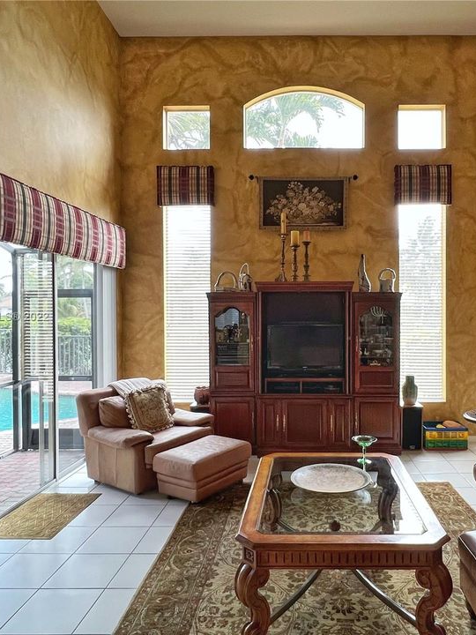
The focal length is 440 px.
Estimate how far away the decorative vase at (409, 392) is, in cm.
539.1
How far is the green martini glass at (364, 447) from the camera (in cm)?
316.2
